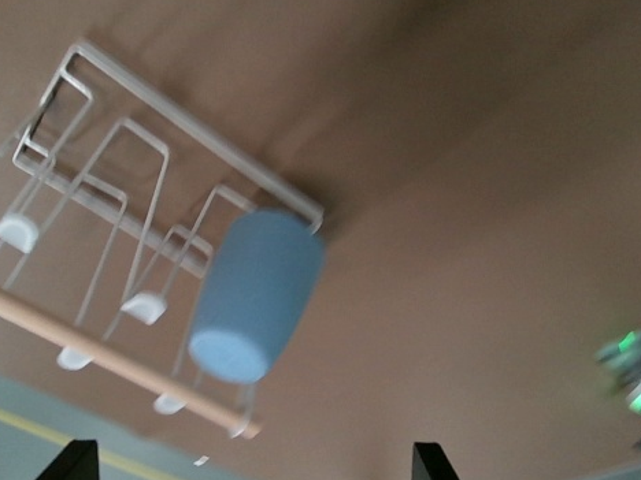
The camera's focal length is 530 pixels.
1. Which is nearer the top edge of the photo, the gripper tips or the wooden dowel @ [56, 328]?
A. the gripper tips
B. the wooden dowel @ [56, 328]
B
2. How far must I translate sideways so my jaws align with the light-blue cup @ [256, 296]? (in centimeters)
left 1.2 centimetres
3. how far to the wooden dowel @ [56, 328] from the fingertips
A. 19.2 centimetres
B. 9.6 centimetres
A
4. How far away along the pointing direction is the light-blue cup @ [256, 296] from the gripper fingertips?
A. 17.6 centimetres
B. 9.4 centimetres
A
